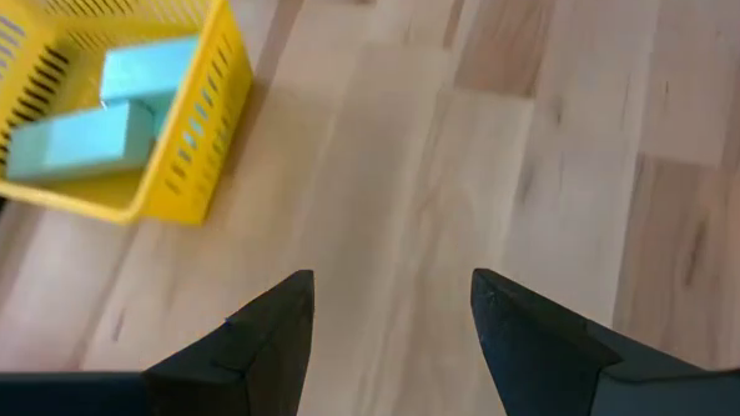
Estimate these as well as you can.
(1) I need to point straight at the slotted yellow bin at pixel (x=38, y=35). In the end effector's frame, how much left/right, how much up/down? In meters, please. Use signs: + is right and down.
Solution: (-0.196, -0.076)
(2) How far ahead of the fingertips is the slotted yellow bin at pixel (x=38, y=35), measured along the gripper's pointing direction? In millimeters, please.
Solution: 155
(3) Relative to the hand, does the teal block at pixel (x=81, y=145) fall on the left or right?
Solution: left
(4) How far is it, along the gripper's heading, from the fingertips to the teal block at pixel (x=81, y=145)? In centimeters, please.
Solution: 10.5
